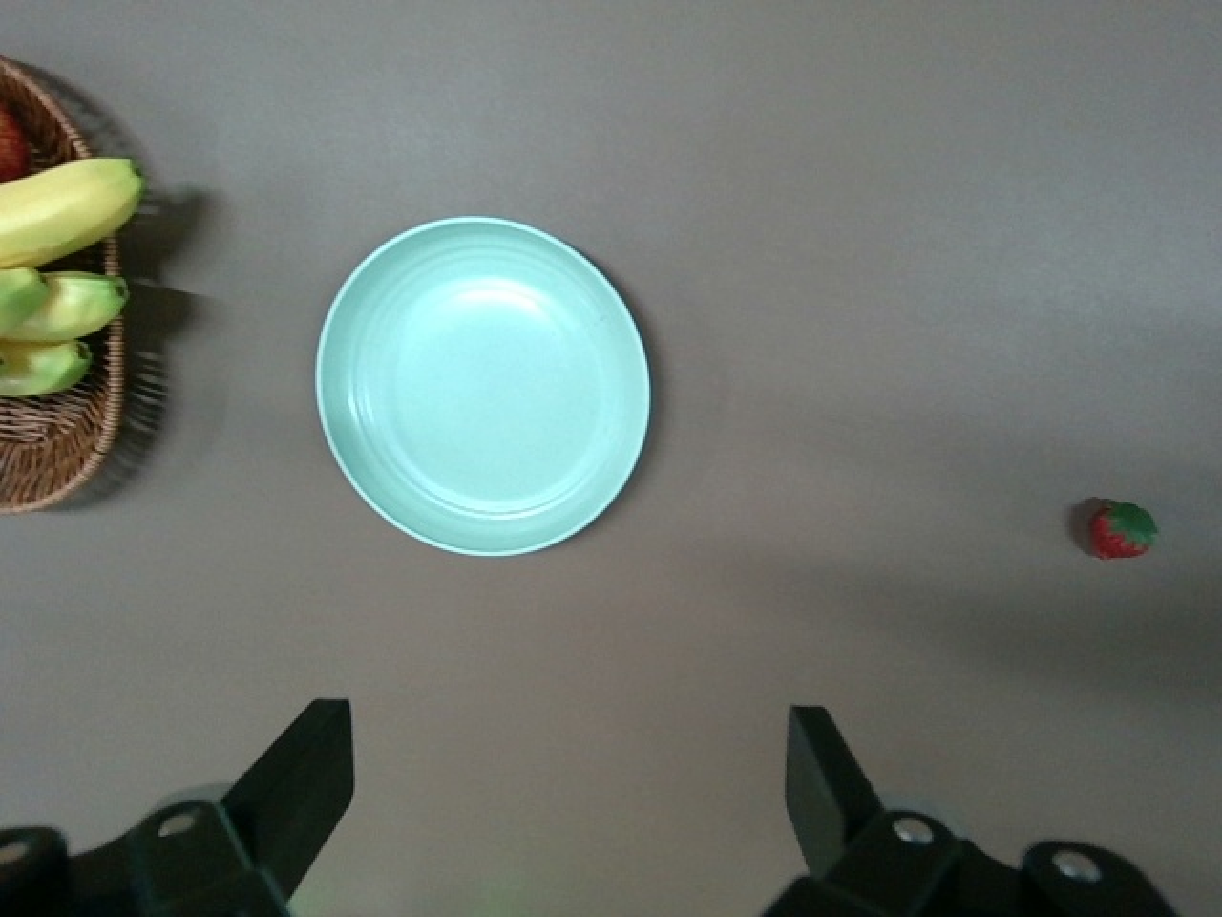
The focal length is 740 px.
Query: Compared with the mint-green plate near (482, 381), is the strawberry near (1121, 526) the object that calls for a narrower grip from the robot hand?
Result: yes
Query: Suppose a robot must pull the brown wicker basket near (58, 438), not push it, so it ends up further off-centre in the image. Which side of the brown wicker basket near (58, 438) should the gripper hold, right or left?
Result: left
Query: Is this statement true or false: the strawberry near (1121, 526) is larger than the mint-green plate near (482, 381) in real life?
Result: false
